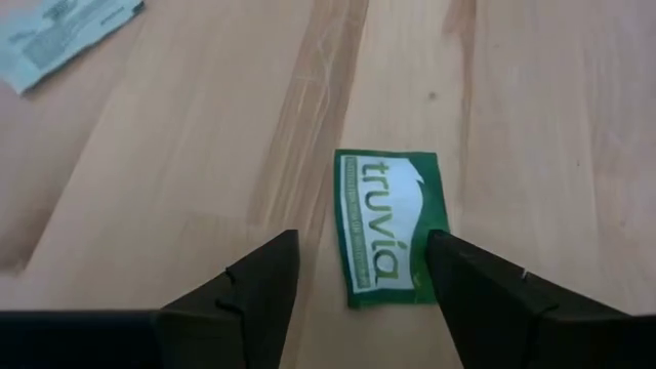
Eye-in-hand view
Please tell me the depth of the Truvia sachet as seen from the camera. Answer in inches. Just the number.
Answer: 4.1
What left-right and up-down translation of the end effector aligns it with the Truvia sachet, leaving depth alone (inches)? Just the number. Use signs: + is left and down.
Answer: -0.3, -0.2
